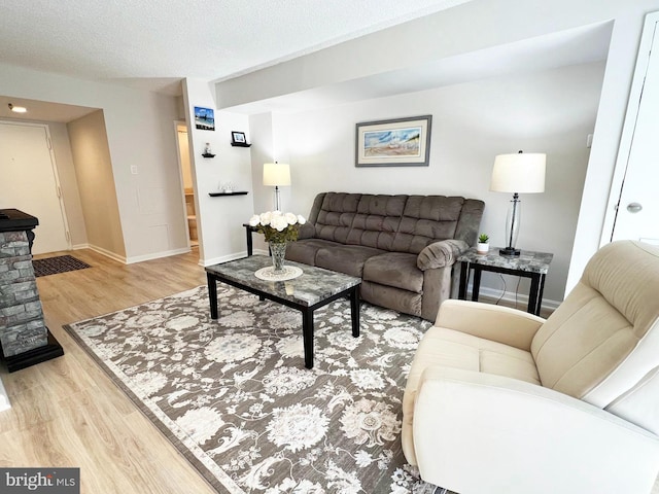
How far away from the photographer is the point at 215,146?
428 centimetres

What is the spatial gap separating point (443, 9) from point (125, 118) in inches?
160

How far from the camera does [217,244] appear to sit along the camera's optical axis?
14.7ft

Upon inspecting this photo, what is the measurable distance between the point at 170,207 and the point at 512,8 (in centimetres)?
470

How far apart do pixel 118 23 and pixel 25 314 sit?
2220 mm

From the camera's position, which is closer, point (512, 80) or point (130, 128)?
point (512, 80)

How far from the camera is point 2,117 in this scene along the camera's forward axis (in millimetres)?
4496

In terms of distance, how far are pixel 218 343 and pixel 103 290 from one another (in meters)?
2.01

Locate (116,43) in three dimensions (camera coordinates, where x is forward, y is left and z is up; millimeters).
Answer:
(2834, 1884, 1802)

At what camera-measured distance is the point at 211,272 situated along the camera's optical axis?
8.39 ft

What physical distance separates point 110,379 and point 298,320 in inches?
52.0

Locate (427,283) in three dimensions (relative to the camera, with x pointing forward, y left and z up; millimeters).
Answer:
(2545, -782, -291)

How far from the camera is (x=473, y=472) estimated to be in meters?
1.10

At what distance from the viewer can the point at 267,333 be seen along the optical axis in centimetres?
250

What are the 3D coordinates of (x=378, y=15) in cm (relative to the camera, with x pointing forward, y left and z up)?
(239, -36, 172)

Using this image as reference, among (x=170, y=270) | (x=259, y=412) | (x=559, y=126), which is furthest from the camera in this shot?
(x=170, y=270)

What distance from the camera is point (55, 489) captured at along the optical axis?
50.6 inches

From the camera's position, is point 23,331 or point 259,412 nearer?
point 259,412

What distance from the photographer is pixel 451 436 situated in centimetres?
107

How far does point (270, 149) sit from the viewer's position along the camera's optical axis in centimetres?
443

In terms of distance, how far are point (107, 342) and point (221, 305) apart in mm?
919

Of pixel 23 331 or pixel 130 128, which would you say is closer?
pixel 23 331

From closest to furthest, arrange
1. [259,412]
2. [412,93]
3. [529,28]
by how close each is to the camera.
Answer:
[259,412], [529,28], [412,93]
